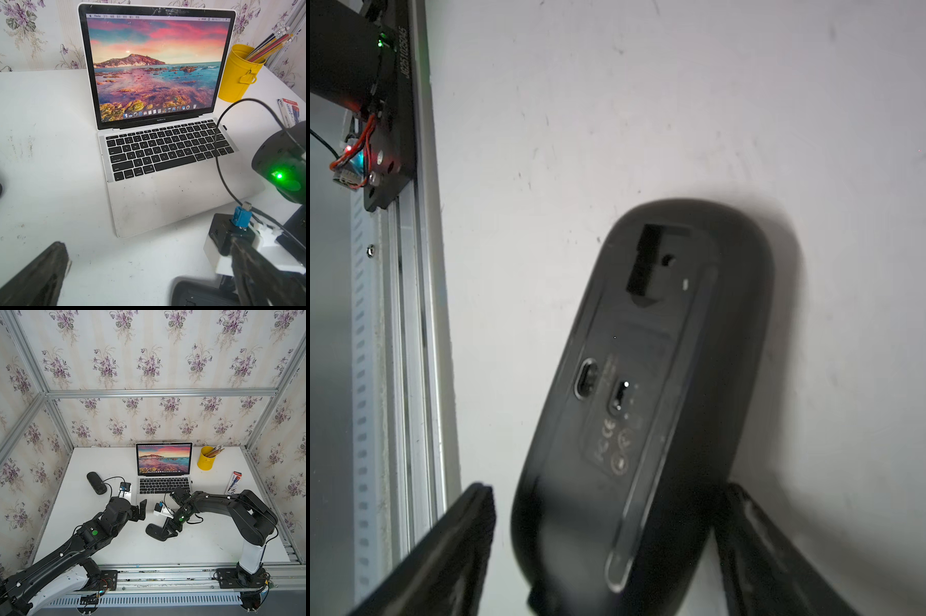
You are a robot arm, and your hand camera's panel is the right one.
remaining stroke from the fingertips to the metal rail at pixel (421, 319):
12.1 cm
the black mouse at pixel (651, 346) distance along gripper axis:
0.9 cm
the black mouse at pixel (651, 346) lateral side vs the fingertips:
right
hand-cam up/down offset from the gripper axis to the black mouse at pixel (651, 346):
up 4.2 cm
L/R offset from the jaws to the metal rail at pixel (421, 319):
left 10.9 cm
